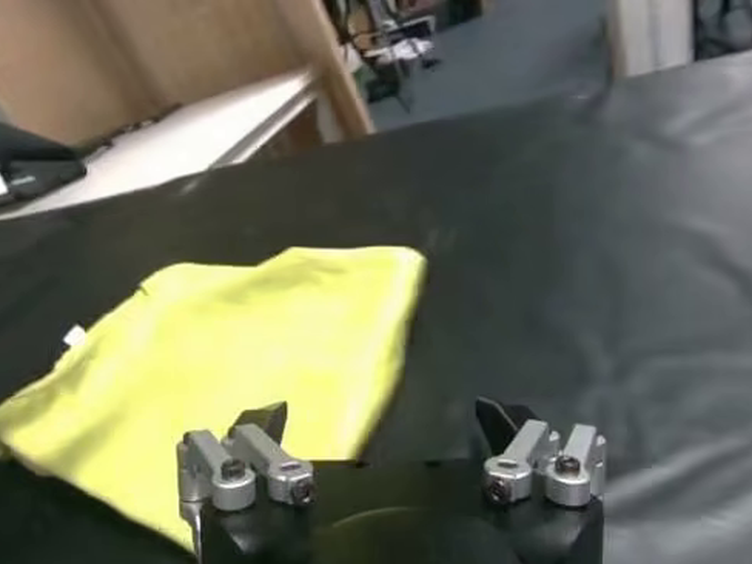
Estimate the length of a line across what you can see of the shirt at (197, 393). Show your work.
True span ≈ 26.9 cm
Opposite edges: (37, 472), (423, 282)
Span in the image = √((423 − 37)² + (472 − 282)²) = 430 px
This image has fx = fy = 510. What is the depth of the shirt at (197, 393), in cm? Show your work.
Depth = focal length × true span ÷ span in the image = 510 × 26.9 ÷ 430 = 31.9 cm
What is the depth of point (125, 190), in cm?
94.8
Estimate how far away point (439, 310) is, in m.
0.320
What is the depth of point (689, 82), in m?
0.416
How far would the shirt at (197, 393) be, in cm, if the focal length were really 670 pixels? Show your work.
Depth = focal length × true span ÷ span in the image = 670 × 26.9 ÷ 430 = 41.9 cm
